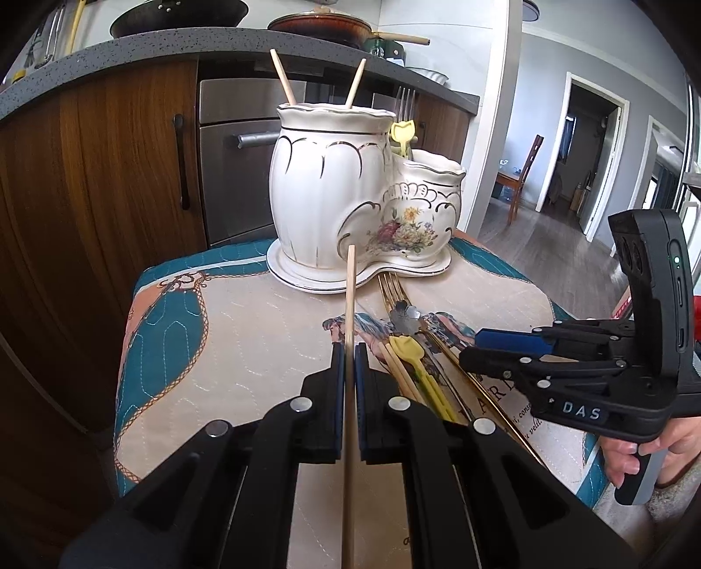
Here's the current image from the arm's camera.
sensor-to-spot at (377, 198) distance	177mm
sensor-to-spot at (198, 198) distance	377mm
sensor-to-spot at (380, 72) distance	448mm
